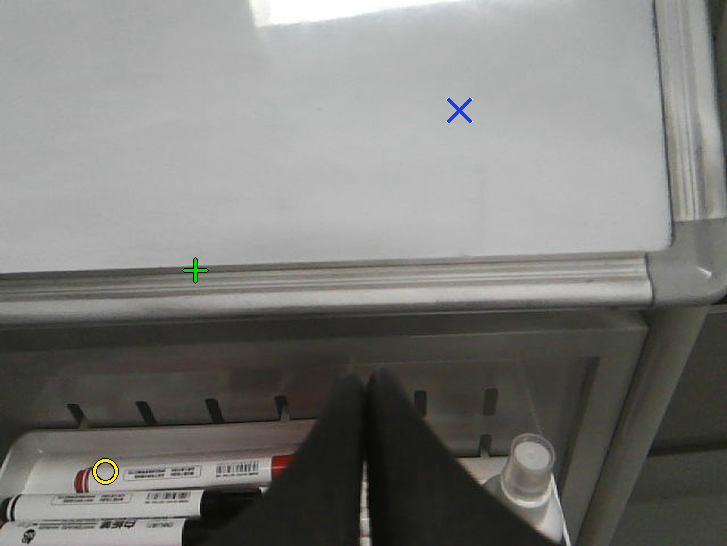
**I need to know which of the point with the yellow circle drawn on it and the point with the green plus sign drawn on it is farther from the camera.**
point with the yellow circle drawn on it

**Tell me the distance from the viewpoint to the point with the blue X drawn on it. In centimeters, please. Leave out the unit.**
22.0

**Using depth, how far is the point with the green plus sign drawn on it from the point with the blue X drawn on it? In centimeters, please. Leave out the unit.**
12.0

